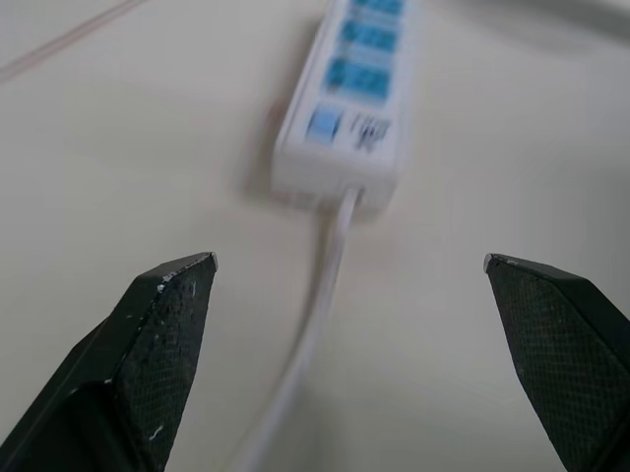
distance camera the point at (172, 347) 7.3 centimetres
distance camera the point at (303, 297) 15.4 centimetres
distance camera the point at (395, 135) 16.9 centimetres
distance camera the point at (396, 44) 20.4 centimetres
distance camera the point at (163, 324) 6.9 centimetres
distance camera the point at (392, 146) 16.5 centimetres
Estimate the distance that separates the point at (163, 324) and the point at (172, 347). 0.6 centimetres
